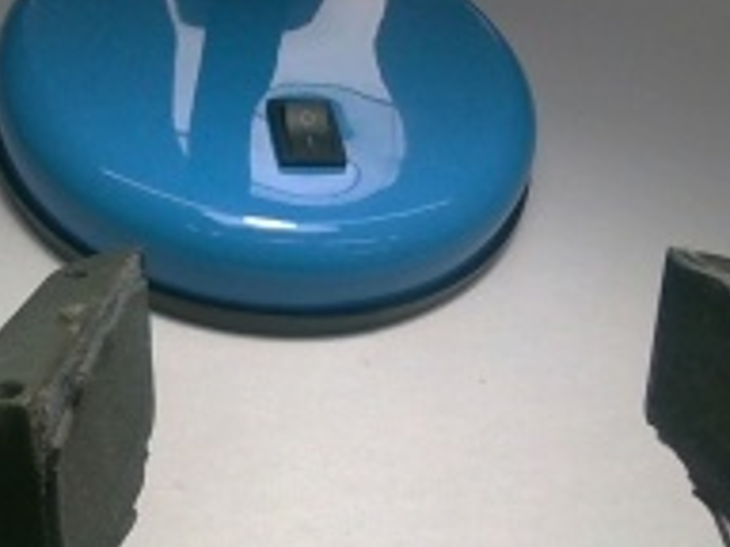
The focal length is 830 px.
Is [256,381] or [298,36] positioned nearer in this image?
[256,381]

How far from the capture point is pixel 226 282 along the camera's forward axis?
0.566ft

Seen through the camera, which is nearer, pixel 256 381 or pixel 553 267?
pixel 256 381

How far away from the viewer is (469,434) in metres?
0.17

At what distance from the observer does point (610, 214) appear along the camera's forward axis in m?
0.23

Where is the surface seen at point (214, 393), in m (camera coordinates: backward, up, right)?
(-0.167, -0.024, -0.031)

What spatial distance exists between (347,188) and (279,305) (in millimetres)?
30

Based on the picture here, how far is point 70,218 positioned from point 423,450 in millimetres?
90

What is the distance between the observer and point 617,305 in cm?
20.7

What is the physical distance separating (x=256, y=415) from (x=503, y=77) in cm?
11.3

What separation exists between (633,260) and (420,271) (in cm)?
6.7

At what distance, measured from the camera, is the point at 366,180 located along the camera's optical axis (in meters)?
0.18

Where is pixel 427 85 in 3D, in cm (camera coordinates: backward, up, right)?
(-21.1, 4.7, 1.6)

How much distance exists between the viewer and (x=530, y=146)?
21.0 centimetres

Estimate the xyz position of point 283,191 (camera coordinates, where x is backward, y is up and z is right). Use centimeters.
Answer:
(-17.8, 1.8, -1.8)

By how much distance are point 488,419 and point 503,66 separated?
0.10 m

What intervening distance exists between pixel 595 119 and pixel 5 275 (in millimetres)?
175

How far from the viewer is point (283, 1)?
0.22 m

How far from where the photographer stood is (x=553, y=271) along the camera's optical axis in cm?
21.0

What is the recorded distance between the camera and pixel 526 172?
20.8 centimetres
